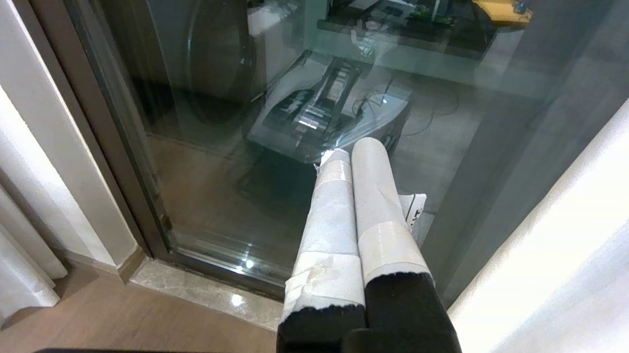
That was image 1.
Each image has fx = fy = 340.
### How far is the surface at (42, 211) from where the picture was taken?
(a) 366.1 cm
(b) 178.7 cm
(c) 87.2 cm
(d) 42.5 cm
(c)

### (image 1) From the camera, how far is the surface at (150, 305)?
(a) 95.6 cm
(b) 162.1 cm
(a)

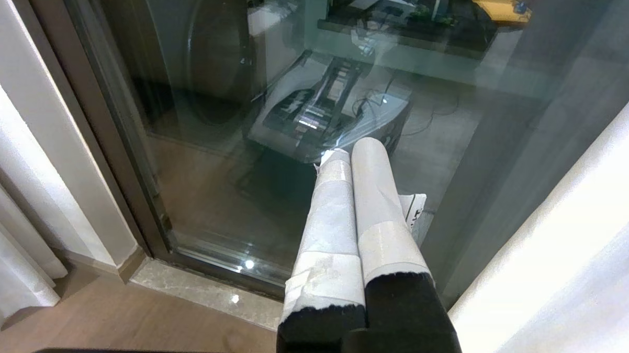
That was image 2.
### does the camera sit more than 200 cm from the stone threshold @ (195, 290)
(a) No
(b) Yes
(a)

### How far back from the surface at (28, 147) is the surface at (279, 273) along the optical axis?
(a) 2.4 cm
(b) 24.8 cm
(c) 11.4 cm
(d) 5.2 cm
(b)

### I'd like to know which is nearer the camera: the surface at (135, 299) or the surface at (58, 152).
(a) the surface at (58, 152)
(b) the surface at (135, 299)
(a)

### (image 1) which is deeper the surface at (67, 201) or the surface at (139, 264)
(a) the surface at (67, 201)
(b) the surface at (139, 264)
(b)

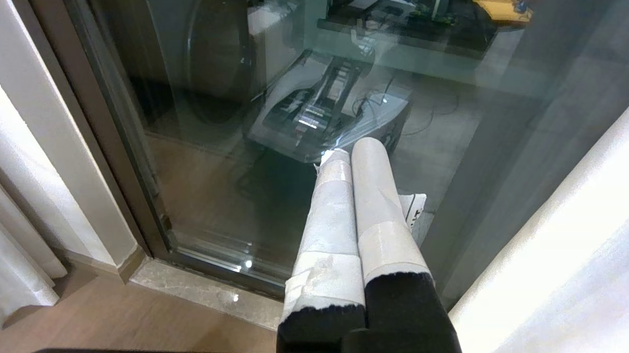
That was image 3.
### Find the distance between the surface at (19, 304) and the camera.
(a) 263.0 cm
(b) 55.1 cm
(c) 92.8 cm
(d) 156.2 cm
(c)

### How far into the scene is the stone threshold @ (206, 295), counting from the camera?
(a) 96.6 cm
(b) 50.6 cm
(a)

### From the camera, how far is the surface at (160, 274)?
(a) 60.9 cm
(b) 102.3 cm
(b)

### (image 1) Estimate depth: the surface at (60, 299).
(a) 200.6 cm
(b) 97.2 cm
(b)

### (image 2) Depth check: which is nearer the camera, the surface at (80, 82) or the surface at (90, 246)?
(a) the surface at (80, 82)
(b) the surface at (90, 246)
(a)

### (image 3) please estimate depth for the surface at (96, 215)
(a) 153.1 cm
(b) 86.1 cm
(b)

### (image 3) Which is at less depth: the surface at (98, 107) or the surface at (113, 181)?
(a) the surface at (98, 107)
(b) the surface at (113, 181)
(a)

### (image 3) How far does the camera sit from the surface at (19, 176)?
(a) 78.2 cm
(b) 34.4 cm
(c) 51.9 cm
(a)

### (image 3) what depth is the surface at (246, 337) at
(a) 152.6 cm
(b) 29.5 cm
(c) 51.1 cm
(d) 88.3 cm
(d)

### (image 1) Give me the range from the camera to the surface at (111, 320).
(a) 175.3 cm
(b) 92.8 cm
(b)

